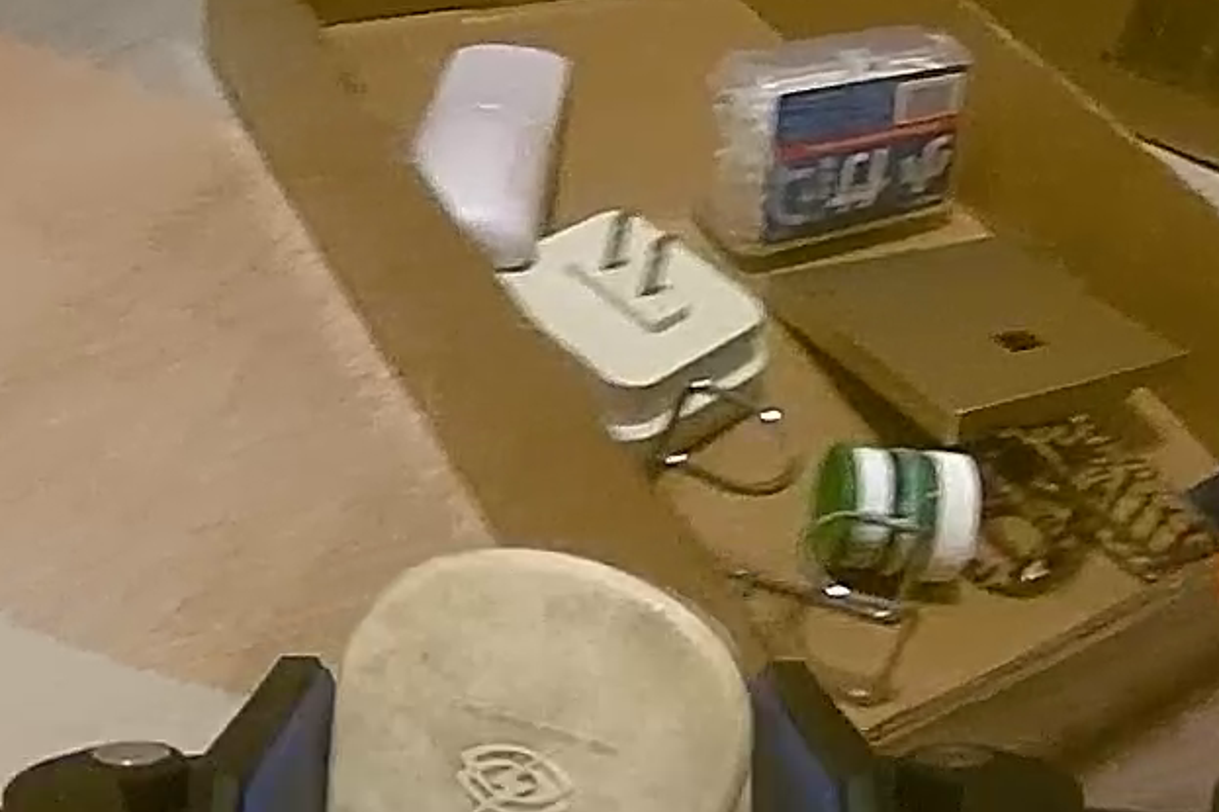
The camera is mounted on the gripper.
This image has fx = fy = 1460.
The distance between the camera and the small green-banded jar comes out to 32.2 cm.
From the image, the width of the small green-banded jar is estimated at 4.0 cm.
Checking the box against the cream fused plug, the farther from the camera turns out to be the box.
